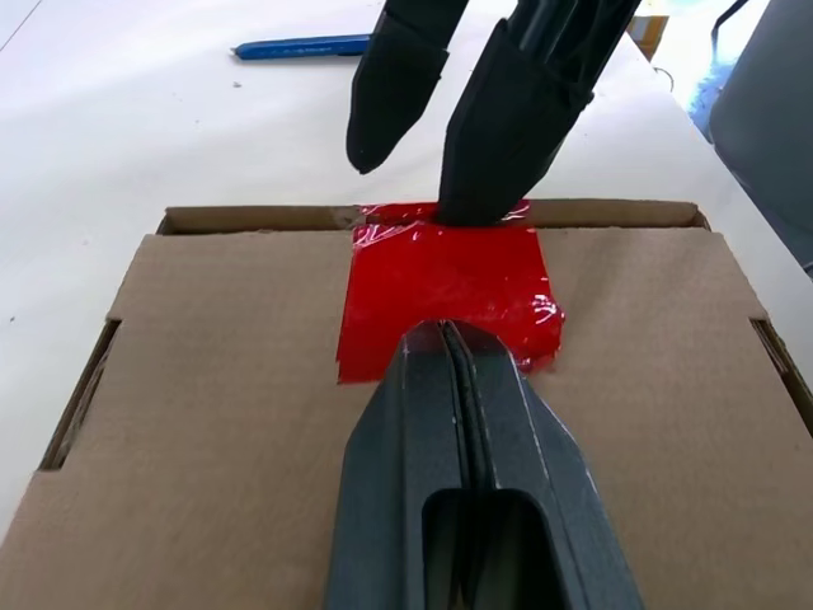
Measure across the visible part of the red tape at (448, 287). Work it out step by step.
True size ~ 4.7 cm
Edge pixels: (345, 295), (549, 281)
Size in pixels = sqrt((549 - 345)**2 + (295 - 281)**2) = 204 px
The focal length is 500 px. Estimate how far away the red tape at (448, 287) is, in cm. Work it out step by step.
Distance from the camera = focal length * true size / size in pixels = 500 * 4.7 / 204 = 11.5 cm
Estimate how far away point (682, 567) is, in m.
0.079
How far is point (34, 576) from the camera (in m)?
0.078
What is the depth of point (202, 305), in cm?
11.3
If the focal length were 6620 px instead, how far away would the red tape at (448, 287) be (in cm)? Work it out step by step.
Distance from the camera = focal length * true size / size in pixels = 6620 * 4.7 / 204 = 152.5 cm
